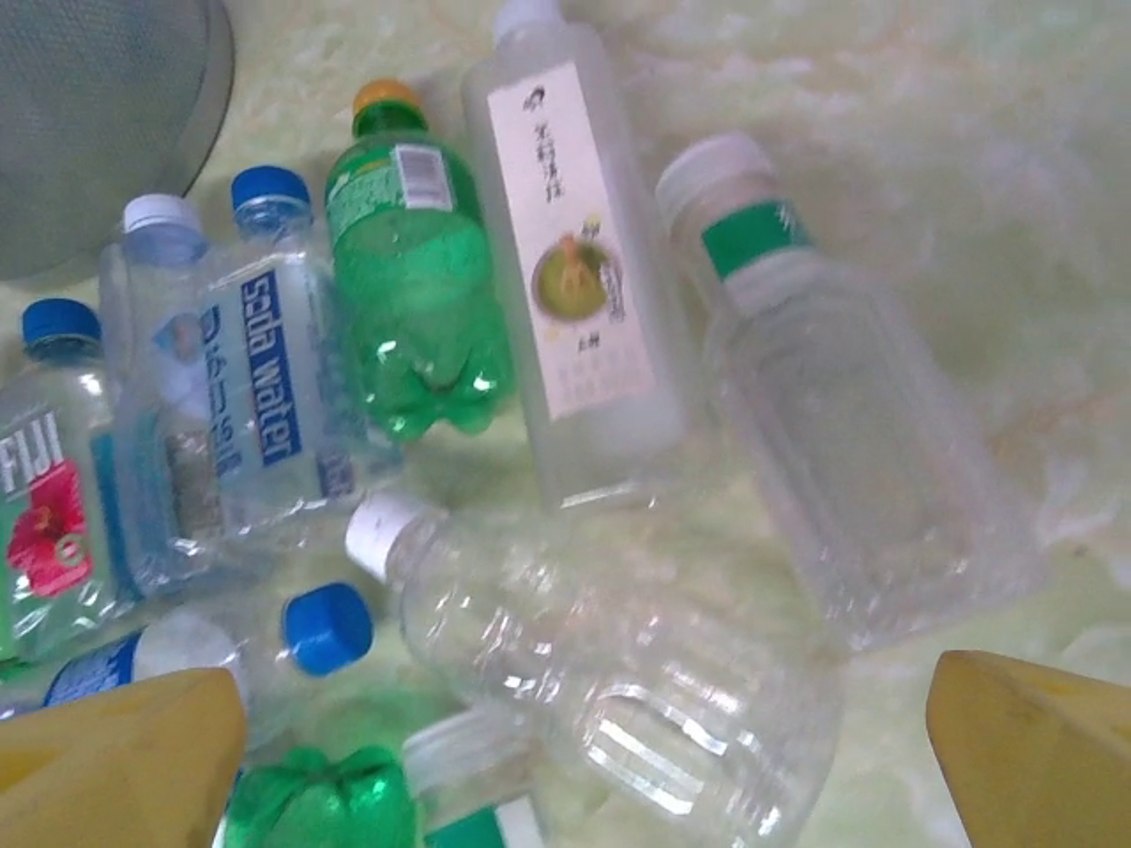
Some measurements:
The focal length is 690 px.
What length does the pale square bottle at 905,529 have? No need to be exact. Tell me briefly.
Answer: 6 inches.
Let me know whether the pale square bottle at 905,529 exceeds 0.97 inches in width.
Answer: Yes.
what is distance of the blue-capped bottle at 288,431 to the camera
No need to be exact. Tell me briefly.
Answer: Looks like 9 inches.
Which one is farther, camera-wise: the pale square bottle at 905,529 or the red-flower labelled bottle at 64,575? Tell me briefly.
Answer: The red-flower labelled bottle, by depth.
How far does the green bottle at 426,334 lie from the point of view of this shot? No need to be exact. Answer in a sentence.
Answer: The camera is 9 inches from the green bottle at 426,334.
